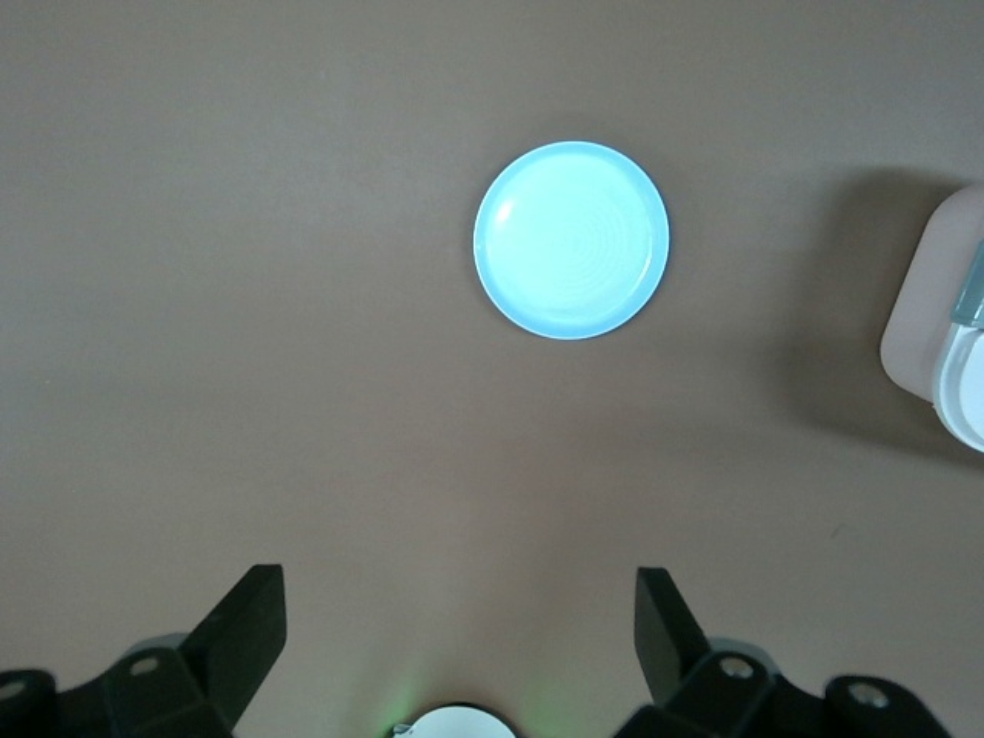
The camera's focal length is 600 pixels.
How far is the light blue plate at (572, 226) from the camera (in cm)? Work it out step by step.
True size ~ 18.6 cm
Edges: (571, 142), (571, 339)
Apparent size = 339 - 142 = 197 px
Distance from the camera = focal length * true size / apparent size = 600 * 18.6 / 197 = 56.6 cm
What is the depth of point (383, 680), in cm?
71.3
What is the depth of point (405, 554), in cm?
67.5
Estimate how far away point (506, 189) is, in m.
0.571
